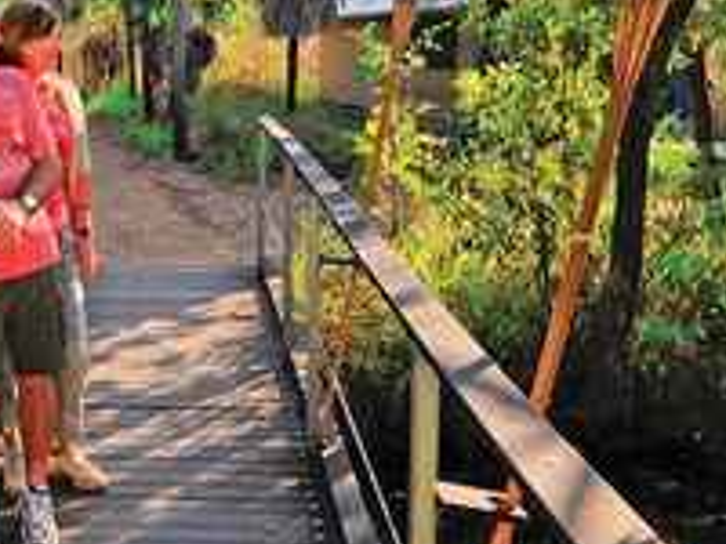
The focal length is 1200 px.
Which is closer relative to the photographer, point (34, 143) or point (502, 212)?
point (34, 143)

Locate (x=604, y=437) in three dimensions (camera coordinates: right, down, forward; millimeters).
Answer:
(1409, 991, 7982)

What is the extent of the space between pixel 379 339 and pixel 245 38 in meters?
24.3

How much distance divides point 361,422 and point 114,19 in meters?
26.1

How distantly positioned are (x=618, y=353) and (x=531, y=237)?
90 centimetres

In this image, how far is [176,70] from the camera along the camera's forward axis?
19.6m

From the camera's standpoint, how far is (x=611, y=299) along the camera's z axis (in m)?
7.61

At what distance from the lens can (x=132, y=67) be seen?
1137 inches

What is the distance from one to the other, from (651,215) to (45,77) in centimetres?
599

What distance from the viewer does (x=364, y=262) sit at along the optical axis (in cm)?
285

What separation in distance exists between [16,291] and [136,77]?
87.5 ft

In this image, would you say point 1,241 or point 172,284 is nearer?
point 1,241

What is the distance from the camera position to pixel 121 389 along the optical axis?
5476mm

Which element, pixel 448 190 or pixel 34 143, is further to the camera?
pixel 448 190

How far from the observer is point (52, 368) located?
11.1 ft

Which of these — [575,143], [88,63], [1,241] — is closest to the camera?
[1,241]

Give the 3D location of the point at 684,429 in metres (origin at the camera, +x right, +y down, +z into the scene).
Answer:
(1.89, 0.94, 8.07)

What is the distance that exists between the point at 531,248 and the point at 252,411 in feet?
11.3

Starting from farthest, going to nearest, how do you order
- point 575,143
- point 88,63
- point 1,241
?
point 88,63
point 575,143
point 1,241

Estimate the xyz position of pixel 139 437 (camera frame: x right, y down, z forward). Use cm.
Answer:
(-91, 66, 482)

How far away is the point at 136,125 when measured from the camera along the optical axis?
2362cm

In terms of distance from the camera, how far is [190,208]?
15.4 metres

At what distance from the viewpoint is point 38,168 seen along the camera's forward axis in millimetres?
3136
